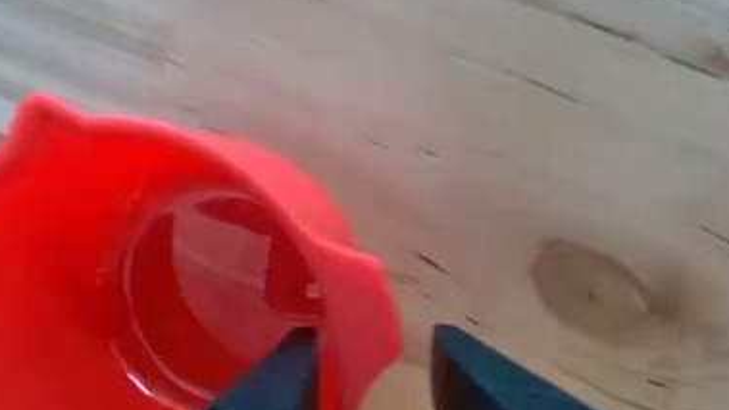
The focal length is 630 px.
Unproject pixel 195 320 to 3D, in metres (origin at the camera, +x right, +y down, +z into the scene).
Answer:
(-0.041, 0.028, 0.145)

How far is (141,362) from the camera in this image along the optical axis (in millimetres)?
140

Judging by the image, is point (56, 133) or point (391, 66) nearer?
point (56, 133)

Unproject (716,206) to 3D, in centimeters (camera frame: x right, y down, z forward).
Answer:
(6.9, 0.1, 12.7)

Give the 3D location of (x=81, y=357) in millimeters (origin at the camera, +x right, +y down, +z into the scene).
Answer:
(-61, 33, 128)

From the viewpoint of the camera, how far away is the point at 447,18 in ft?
0.430

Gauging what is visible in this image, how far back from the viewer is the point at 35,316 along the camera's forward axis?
120mm

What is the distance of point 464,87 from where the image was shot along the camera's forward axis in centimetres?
13.2

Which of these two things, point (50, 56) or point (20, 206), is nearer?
point (20, 206)

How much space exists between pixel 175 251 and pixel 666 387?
0.366ft

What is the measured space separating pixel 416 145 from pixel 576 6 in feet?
0.133

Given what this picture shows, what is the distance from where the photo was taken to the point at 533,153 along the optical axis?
13.1 cm

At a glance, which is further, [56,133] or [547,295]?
[547,295]

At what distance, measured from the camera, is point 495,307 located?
0.447 ft

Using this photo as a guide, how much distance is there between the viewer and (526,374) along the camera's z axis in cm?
8.5

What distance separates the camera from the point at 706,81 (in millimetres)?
124

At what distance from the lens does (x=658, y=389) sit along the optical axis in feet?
0.435

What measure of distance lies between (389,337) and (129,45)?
94 millimetres

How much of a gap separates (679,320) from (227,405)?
10.0 centimetres

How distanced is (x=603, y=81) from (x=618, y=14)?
13 mm

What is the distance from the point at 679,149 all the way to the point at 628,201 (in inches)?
0.53
